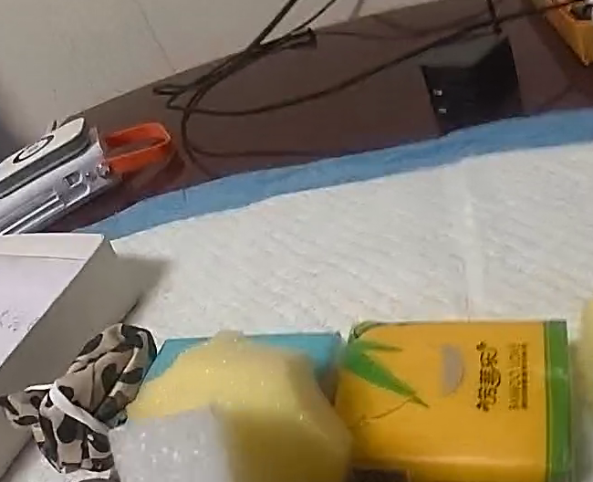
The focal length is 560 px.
Need the closer of the point at (113, 266) and the tissue pack located at (454, 409) to the camera.
Answer:
tissue pack located at (454, 409)
Check whether the yellow sponge located at (246, 406) lies at a greater depth than the point at (91, 239).
Answer:
no
Looking at this photo, what's the depth of the point at (251, 124), in centimetres? Number only.
Answer:
45.5
Looking at this photo, what's the depth of the point at (110, 168), in centimetres? Number only.
Answer:
44.5
What is the depth value of the point at (171, 246), in centimetres? Number only.
Answer:
33.4
